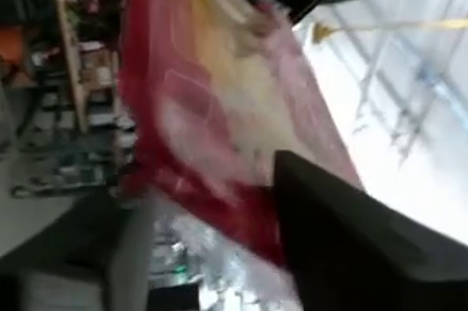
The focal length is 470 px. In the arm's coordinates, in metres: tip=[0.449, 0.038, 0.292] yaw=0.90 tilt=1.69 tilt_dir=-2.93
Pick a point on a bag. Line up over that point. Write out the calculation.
Bag: at (207, 74)
Going straight down, the gripper lands at: (212, 169)
Offset right in the picture ~ -0.021 m
Offset up in the picture ~ -0.005 m, after correcting for the viewing angle (in raw pixels, the point is above the landing spot)
Picture right, in the arm's axes = (cos(yaw), sin(yaw)) = (cos(0.90), sin(0.90)) = (0.622, 0.783)
Picture up, in the arm's axes = (-sin(yaw), cos(yaw)) = (-0.783, 0.622)
Move = offset right * picture right + offset up * picture up = -0.021 * (0.622, 0.783) + (-0.005) * (-0.783, 0.622) = (-0.009, -0.020) m
Target = tip + move = (0.449, 0.038) + (-0.009, -0.020) = (0.440, 0.018) m
Distance to move = sqrt((-0.009)**2 + (-0.020)**2) = 0.022 m
Lined up before moving (within 0.02 m)? 0.022 >= 0.02, so no
